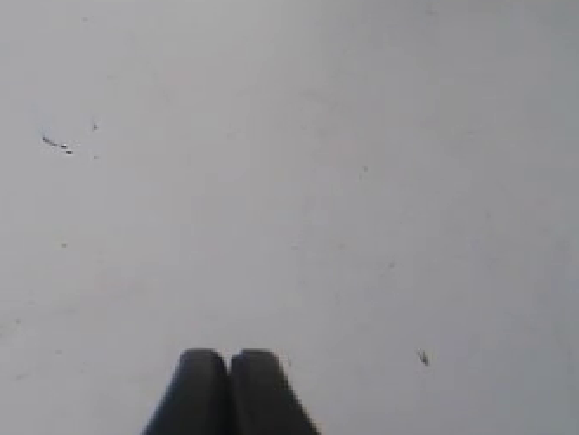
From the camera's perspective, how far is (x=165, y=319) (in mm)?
254

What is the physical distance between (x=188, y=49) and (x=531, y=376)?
182 mm

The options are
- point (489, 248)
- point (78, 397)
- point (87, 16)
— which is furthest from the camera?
point (87, 16)

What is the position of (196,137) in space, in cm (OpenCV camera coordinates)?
(-3.4, -2.9, 31.0)

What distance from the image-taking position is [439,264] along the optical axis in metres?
0.28

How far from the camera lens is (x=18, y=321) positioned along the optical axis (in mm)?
247

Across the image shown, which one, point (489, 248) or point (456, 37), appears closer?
point (489, 248)

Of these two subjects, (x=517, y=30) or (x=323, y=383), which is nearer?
(x=323, y=383)

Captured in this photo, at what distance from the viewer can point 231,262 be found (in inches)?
10.69

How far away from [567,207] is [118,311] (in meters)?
0.16

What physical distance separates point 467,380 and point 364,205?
7.1 cm

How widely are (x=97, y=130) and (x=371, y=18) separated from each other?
0.449ft

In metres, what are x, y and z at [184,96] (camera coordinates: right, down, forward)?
(-0.040, -0.047, 0.325)

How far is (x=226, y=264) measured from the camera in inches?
10.66

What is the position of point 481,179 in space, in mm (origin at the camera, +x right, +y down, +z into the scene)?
(68, -14, 312)

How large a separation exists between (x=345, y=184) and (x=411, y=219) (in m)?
0.03

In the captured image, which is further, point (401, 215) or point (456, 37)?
point (456, 37)

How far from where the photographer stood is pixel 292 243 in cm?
28.0

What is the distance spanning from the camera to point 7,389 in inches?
9.12

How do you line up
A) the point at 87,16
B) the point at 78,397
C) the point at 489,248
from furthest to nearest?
the point at 87,16 → the point at 489,248 → the point at 78,397

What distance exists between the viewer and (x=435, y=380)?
25.2cm

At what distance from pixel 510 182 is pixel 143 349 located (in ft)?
0.48

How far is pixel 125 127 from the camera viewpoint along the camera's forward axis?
309mm
